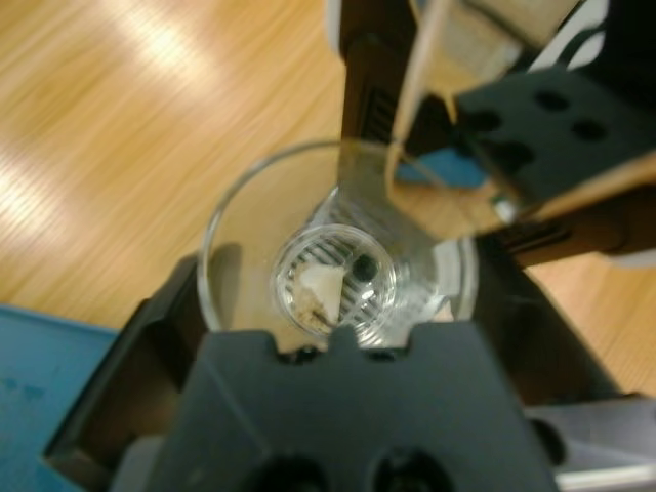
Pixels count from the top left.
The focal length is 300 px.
Question: Say how far the point at <218, 117> is from the point at <22, 54>. (Unit: cm) Just the number.
Answer: 15

Question: What's the depth of the point at <362, 115> in this frame in cm? Just the number.
Answer: 9

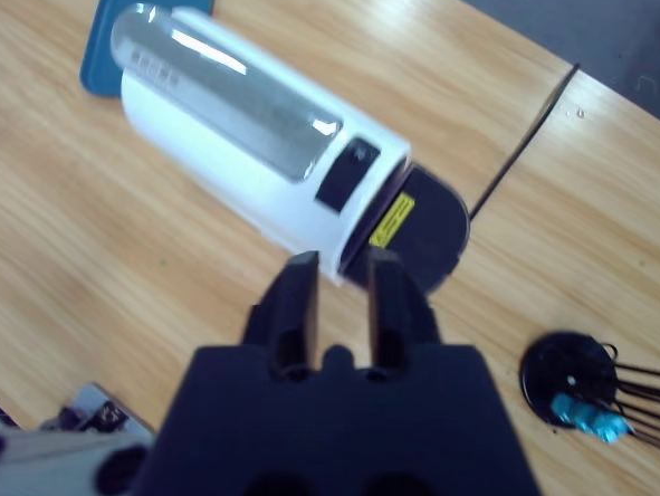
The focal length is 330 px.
Question: Say how far the point at <391, 77> is from the machine @ <256, 133>. (Unit: cm) Just the number.
Answer: 31

Question: What's the depth of the machine @ <256, 133> in this frame in cm? Just the number.
Answer: 22

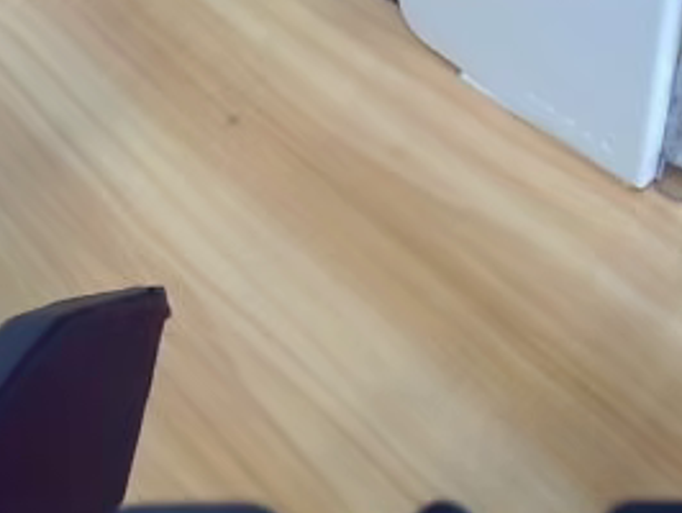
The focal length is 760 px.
Question: Say how far the point at <519, 501> is from the point at <526, 460>. (Unit: cm) Just the number.
Answer: 2

Question: What's the depth of the point at <342, 347> in this frame in cm? Just the number.
Answer: 36

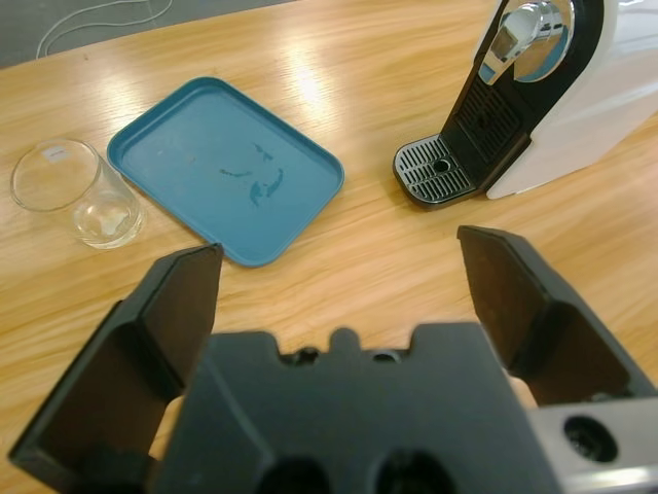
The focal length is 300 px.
Question: Say how far the point at <608, 162> is from the blue tray @ <227, 170>. (Unit: cm) Just the number.
Answer: 50

Question: What's the depth of the point at <599, 250> in this frame in cm? Just the number.
Answer: 36

